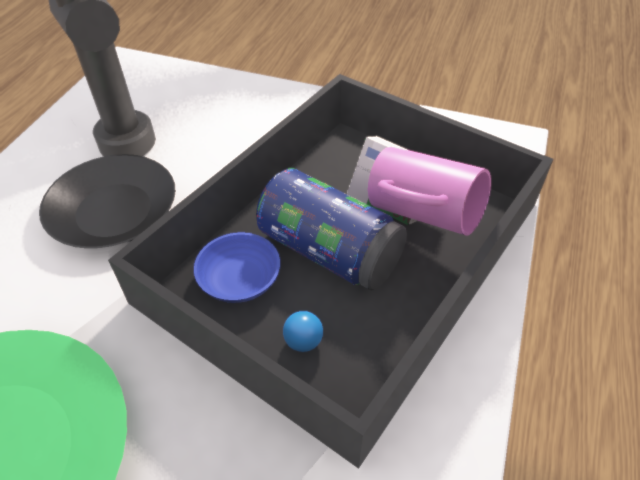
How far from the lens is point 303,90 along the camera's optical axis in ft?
2.861

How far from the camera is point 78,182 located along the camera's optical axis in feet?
2.360

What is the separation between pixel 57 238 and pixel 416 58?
2.054 m

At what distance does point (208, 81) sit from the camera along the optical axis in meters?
0.890

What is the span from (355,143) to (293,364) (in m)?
0.348

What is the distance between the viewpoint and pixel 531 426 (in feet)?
4.435

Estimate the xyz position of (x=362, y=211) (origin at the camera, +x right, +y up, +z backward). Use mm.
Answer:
(44, 29, -585)

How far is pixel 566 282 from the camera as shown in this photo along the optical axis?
5.348 ft

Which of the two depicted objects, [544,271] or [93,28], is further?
[544,271]

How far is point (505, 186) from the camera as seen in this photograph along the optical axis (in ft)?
2.314

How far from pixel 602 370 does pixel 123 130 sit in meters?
1.298

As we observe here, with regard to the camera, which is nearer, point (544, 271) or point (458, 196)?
point (458, 196)

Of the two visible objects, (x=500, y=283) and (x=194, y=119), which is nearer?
(x=500, y=283)

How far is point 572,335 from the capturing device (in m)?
1.515

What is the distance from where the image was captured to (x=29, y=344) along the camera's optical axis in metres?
0.563

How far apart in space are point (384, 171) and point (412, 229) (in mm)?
114

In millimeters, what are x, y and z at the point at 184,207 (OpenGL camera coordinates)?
(-145, 35, -604)
